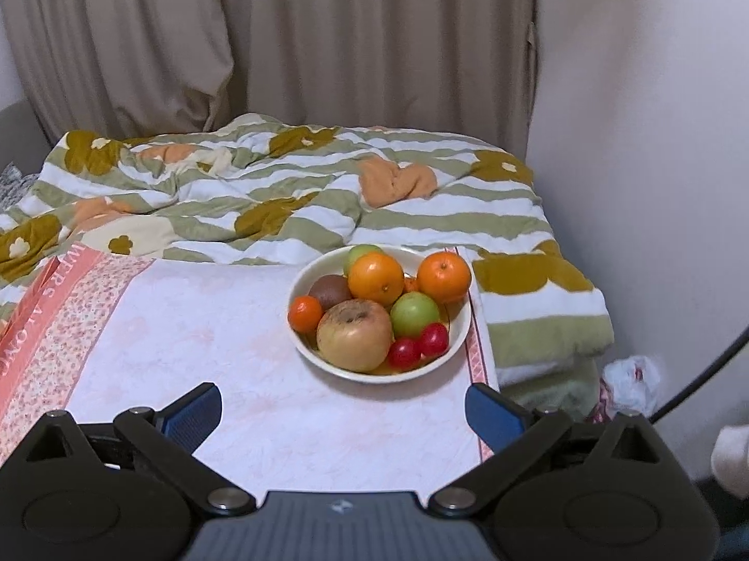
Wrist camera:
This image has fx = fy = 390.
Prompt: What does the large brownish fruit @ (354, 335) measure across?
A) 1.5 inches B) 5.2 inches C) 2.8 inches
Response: C) 2.8 inches

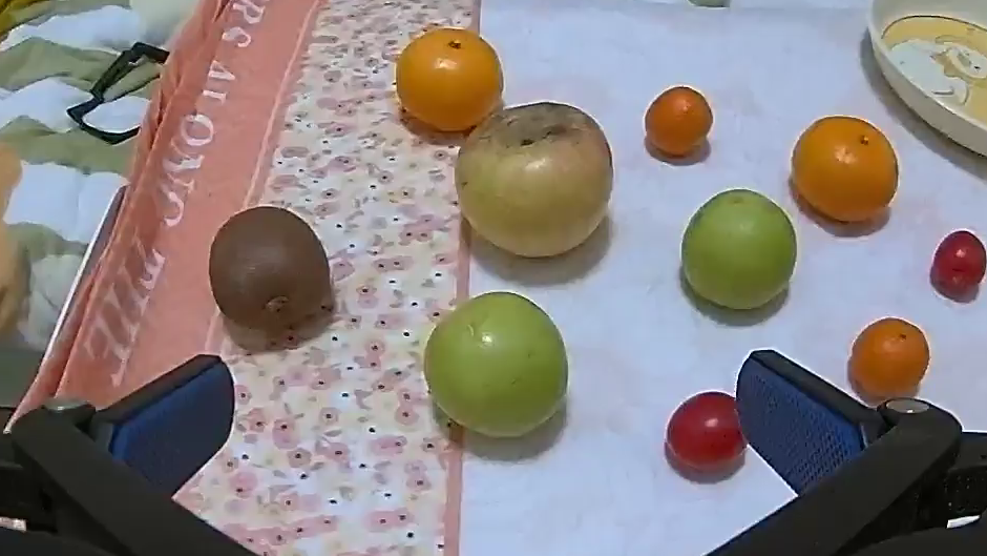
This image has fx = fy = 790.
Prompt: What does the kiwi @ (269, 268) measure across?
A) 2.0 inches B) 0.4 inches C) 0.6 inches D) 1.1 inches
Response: A) 2.0 inches

